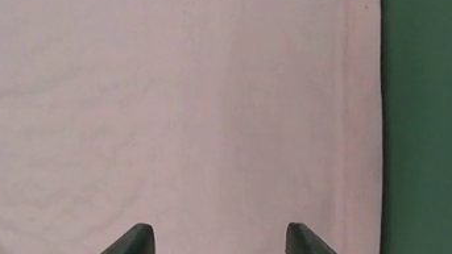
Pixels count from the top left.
### From the camera, how far is the cloth at pixel (150, 53)?
A: 32.5cm
B: 69.5cm
A

### left or right of the gripper, the cloth at pixel (150, 53)?
A: right
B: left
B

